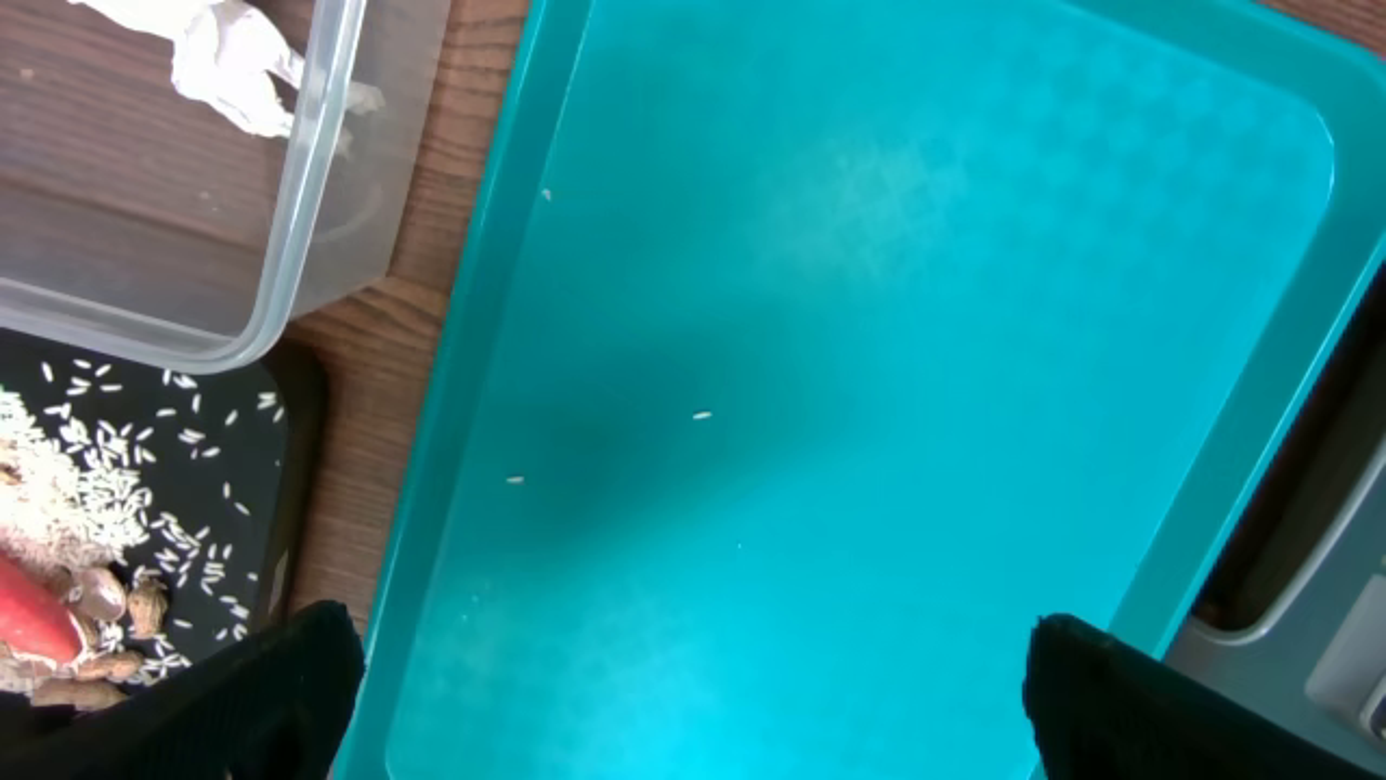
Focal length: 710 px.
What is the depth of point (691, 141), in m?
0.242
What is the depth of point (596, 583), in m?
0.279
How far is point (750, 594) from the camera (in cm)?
28.2
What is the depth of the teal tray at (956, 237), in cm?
25.9
